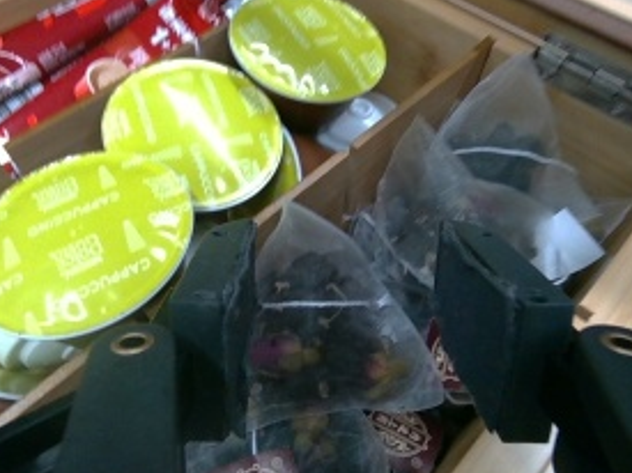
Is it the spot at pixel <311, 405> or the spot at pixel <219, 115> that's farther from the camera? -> spot at pixel <219, 115>
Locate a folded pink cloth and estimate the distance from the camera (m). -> folded pink cloth not found
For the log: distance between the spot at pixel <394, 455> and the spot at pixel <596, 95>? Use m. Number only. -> 0.121
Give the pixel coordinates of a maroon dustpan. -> not in the image
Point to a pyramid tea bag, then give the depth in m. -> <322, 318>, 0.118 m
